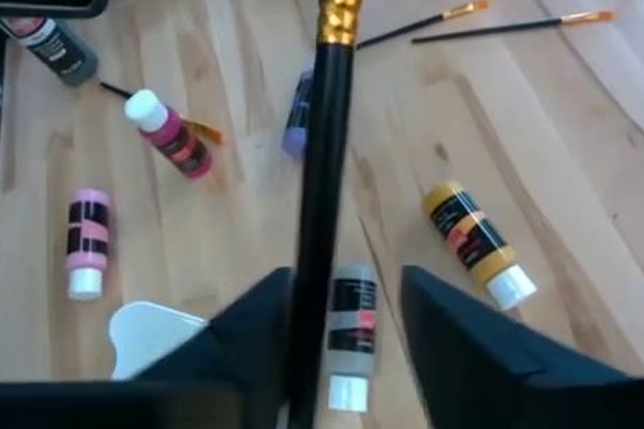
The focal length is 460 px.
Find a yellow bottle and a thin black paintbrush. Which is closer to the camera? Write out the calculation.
Yellow bottle: at (475, 241), depth ≈ 31.7 cm
Thin black paintbrush: at (308, 312), depth ≈ 8.6 cm
Depths: 8.6 < 31.7
Answer: thin black paintbrush
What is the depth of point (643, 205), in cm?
33.0
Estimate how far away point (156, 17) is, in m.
0.535
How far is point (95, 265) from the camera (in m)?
0.393
